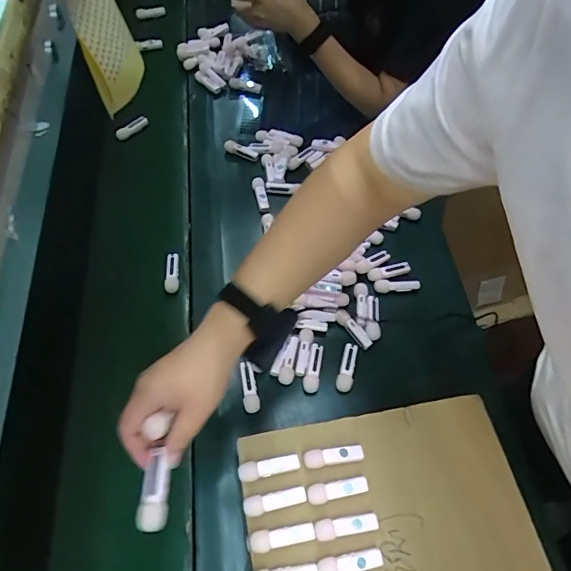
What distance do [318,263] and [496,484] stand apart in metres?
0.332

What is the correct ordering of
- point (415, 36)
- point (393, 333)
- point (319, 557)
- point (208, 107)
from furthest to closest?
point (208, 107) → point (415, 36) → point (393, 333) → point (319, 557)

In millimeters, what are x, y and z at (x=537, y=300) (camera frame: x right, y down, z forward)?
(178, 11, 306)

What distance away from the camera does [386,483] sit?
473 mm

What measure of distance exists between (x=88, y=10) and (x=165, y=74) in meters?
0.675

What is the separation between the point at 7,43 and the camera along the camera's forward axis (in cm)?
19.8

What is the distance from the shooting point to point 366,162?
379mm

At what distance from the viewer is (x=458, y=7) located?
684 mm

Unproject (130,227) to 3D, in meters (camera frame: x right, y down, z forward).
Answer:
(-0.314, -0.118, 0.877)

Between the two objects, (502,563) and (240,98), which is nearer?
(502,563)

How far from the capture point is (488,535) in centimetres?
46.1

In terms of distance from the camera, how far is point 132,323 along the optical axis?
3.389 ft

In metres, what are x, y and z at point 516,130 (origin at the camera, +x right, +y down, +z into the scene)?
(0.131, -0.088, 0.245)

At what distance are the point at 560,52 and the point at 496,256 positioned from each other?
2.760 feet

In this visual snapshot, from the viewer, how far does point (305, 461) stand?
47.4cm

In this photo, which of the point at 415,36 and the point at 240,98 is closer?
the point at 415,36

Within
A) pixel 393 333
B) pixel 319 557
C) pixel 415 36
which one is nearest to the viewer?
pixel 319 557

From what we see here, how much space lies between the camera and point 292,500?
0.457 meters

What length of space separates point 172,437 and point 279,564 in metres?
0.182

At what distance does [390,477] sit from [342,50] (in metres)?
0.645

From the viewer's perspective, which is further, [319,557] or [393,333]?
[393,333]

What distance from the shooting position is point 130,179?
85.8 cm

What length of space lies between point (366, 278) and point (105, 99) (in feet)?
1.350
